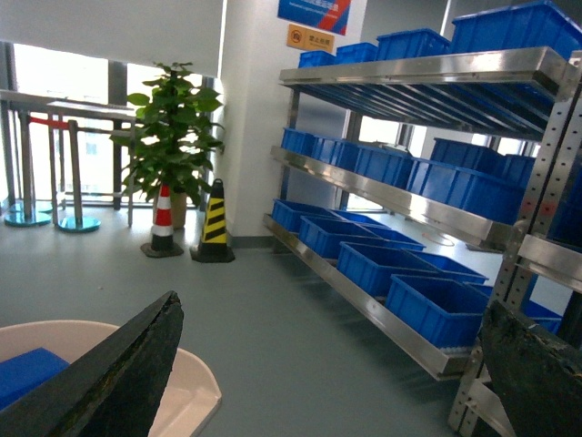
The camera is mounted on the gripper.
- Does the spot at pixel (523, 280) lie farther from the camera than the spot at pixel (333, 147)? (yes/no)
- No
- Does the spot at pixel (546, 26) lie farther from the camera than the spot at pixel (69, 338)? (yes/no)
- Yes
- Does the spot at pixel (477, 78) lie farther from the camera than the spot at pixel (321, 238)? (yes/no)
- No
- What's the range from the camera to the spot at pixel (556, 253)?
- Approximately 1.13 meters
